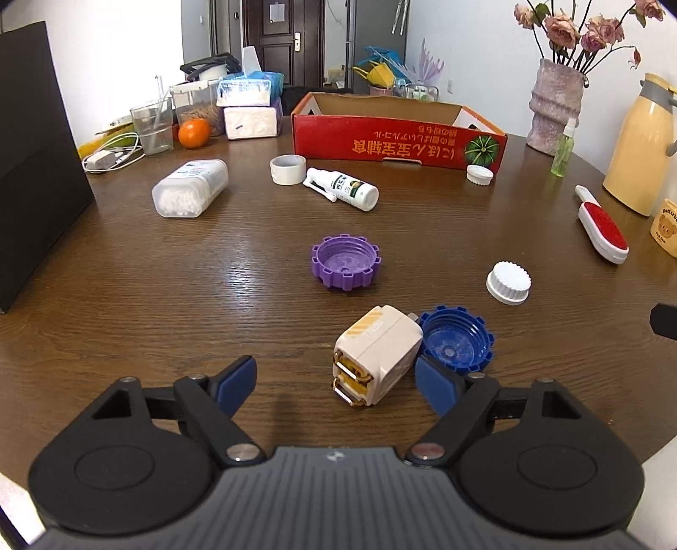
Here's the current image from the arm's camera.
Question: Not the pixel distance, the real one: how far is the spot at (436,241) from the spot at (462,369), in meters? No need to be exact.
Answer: About 0.16 m.

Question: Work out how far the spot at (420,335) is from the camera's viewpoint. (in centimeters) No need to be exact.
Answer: Close to 17 cm.

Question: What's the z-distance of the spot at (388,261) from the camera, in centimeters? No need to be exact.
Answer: 27 cm or so.

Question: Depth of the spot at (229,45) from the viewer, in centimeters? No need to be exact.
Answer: About 302 cm from the camera.

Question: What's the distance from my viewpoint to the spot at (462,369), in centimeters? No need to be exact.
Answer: The depth is 17 cm.

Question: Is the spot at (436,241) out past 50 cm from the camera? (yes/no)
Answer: No.

